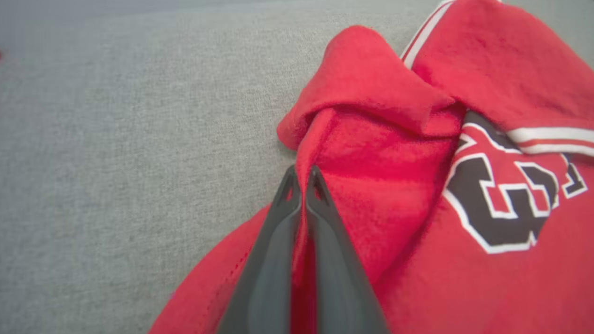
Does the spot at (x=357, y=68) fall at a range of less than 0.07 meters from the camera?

No

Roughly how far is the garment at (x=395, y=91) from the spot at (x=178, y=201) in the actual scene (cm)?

It's about 12.0 centimeters.

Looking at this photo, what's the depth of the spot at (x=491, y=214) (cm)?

Approximately 9.5 centimeters.

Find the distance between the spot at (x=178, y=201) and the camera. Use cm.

11.4 centimeters from the camera.

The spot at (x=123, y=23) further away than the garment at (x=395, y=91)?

Yes

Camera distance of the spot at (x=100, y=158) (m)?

Looks like 0.124 meters.

